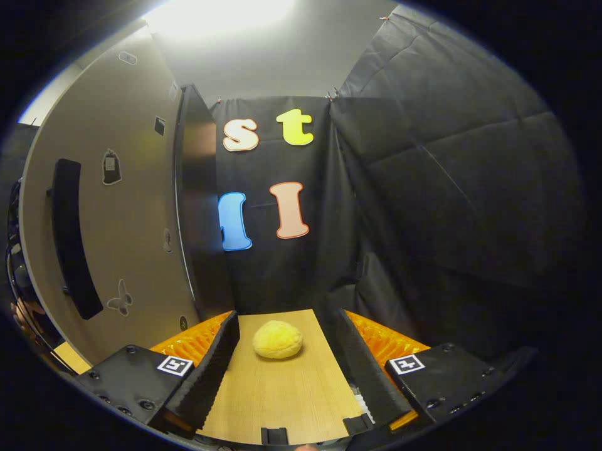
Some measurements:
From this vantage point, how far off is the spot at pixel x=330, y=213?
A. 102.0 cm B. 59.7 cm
A. 102.0 cm
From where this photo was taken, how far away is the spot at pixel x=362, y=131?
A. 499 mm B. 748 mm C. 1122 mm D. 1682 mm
B. 748 mm
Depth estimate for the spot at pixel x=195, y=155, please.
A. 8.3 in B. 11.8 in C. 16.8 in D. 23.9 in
C. 16.8 in
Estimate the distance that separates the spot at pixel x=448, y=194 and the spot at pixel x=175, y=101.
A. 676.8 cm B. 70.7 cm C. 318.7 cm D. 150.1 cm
B. 70.7 cm
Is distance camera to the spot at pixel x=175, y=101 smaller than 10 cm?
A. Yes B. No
B. No
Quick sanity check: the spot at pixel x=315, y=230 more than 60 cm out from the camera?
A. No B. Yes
B. Yes
